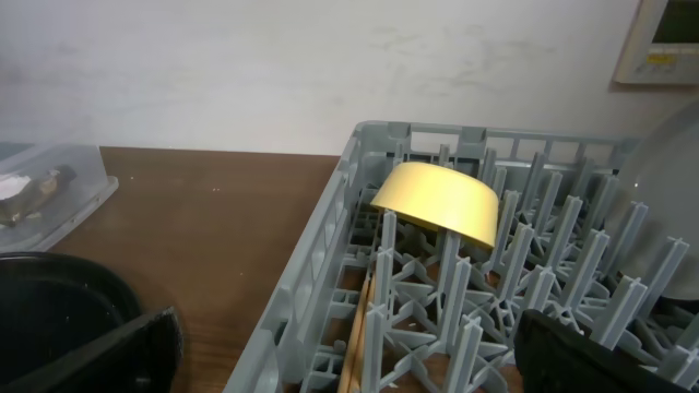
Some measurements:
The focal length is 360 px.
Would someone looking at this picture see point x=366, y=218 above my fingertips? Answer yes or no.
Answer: Yes.
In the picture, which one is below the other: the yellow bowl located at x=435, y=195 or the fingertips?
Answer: The fingertips.
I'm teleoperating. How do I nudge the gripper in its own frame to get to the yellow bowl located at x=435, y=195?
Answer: 70 millimeters to the right / 47 millimeters down / 186 millimeters forward.
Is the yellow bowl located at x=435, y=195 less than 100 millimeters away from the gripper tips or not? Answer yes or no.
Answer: No.
